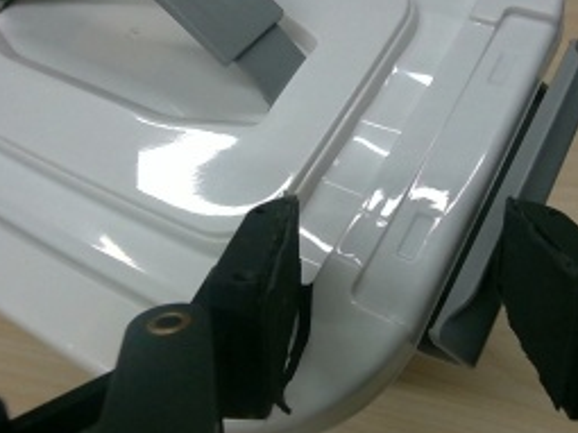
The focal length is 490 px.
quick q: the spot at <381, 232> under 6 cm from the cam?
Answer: no
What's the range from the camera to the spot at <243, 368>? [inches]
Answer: Approximately 2.9 in.
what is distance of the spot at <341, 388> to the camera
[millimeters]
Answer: It's about 96 mm away.
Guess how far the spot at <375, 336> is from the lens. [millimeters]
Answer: I'd estimate 98 mm.
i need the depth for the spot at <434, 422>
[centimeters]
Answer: The camera is 20.5 cm from the spot at <434, 422>.
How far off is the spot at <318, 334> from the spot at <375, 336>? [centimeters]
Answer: It comes to 1.2 cm.
